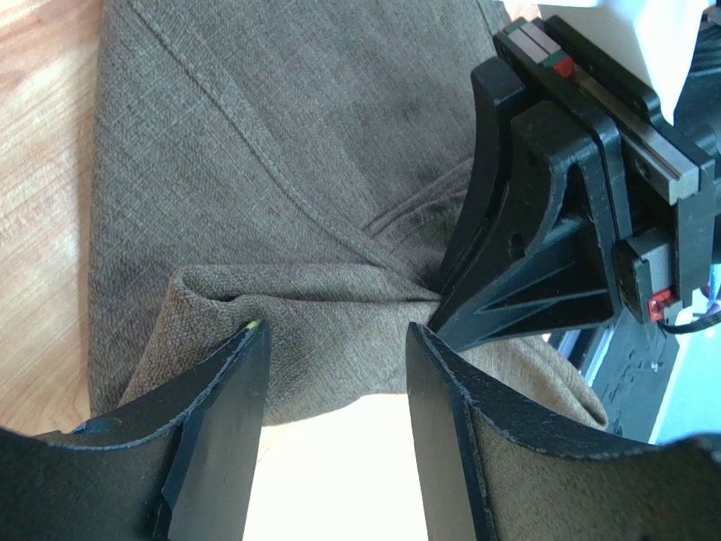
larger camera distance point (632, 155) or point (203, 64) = Point (203, 64).
